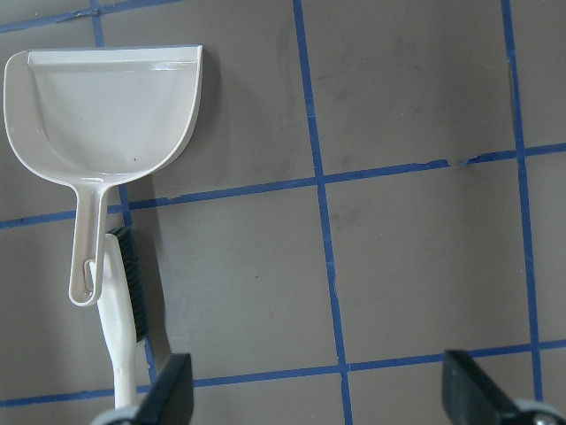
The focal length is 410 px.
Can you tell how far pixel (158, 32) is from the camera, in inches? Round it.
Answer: Depth: 19 in.
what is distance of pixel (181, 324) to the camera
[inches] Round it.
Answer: Depth: 21 in.
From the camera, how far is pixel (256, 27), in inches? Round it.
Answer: Somewhere near 19 in.
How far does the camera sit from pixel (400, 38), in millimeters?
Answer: Close to 474 mm.
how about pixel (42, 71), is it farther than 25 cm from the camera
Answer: yes
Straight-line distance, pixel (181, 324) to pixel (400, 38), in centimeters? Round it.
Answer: My estimate is 44 cm.
